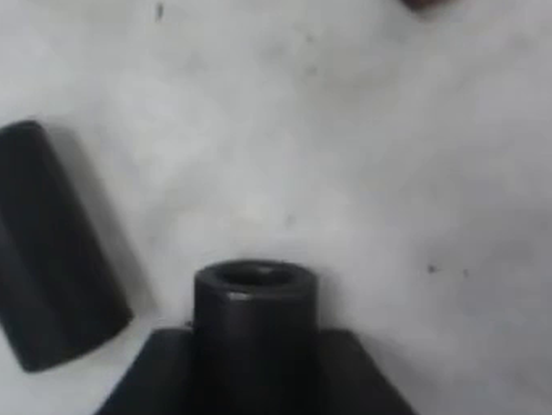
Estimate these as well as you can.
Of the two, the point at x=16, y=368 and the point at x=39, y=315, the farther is the point at x=16, y=368.
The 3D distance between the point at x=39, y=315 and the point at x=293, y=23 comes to 5.4 cm.
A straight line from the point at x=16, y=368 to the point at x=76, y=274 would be 3.1 cm long.
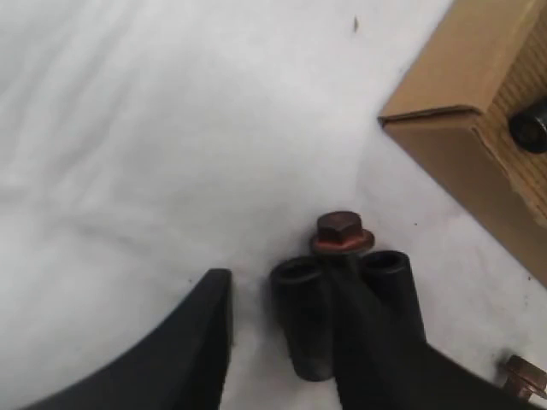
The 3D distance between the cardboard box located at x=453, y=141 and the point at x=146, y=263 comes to 9.7 cm.
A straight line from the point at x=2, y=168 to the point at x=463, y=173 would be 13.6 cm long.
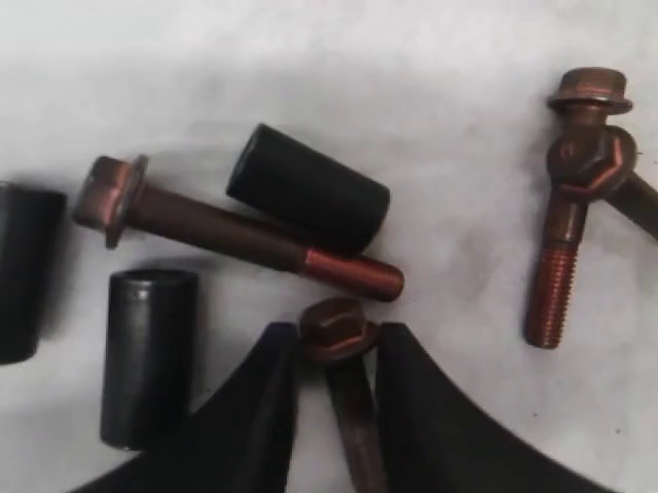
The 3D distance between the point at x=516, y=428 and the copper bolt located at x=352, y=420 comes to 5.5 cm.
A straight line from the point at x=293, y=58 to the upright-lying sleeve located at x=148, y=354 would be 7.3 cm long.
